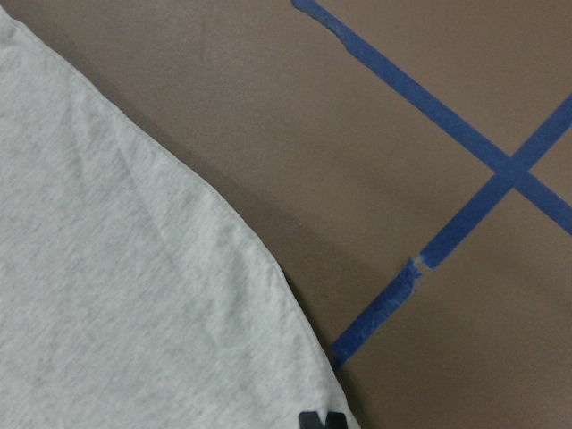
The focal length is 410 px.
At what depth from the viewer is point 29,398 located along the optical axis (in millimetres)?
210

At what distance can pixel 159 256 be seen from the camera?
8.34 inches

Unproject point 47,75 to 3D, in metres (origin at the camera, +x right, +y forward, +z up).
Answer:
(-0.139, 0.240, 0.080)

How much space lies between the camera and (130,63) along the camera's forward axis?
23.7 centimetres

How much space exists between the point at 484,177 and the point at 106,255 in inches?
7.64

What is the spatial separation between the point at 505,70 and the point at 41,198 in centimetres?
25.3

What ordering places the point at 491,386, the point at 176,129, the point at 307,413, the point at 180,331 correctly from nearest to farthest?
the point at 307,413 → the point at 491,386 → the point at 180,331 → the point at 176,129

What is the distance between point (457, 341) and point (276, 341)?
0.269 ft

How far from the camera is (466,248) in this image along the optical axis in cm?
19.3

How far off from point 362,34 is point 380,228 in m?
0.103

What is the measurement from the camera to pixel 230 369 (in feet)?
0.645

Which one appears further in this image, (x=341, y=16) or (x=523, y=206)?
(x=341, y=16)

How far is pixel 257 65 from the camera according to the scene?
224mm

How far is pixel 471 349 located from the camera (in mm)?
186

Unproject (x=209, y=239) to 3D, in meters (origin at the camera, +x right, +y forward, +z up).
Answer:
(-0.039, 0.207, -0.013)

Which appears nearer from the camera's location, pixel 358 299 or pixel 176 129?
pixel 358 299

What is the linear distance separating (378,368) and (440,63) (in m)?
0.152

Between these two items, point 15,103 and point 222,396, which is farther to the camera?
point 15,103

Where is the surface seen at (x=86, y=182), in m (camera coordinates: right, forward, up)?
(-0.110, 0.226, 0.017)

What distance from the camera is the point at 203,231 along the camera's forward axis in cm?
20.8

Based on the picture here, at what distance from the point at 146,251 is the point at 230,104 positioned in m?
0.090

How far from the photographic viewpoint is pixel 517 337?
184 mm

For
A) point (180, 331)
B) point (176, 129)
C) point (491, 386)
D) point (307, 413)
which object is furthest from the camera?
point (176, 129)
